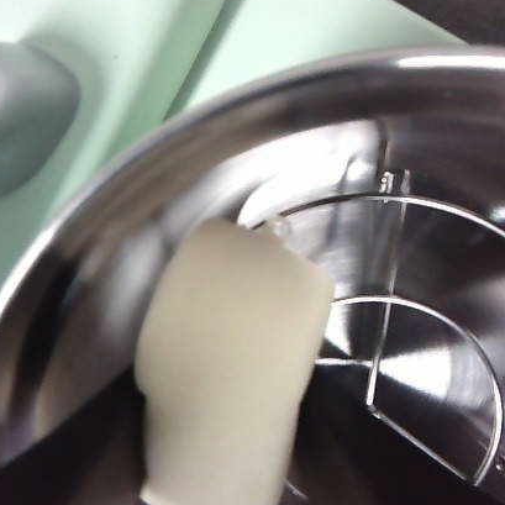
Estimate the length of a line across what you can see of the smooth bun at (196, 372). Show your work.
Actual span ≈ 3.1 cm
Edge pixels: (135, 356), (300, 400)
Span in pixels = √((300 − 135)² + (400 − 356)²) = 171 px
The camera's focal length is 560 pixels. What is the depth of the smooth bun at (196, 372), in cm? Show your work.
Depth = focal length × actual span ÷ span in pixels = 560 × 3.1 ÷ 171 = 10.2 cm
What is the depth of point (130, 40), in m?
0.134
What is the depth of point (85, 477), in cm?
7.8
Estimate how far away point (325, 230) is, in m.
0.150
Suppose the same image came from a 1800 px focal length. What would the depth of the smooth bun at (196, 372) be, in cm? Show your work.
Depth = focal length × actual span ÷ span in pixels = 1800 × 3.1 ÷ 171 = 32.6 cm
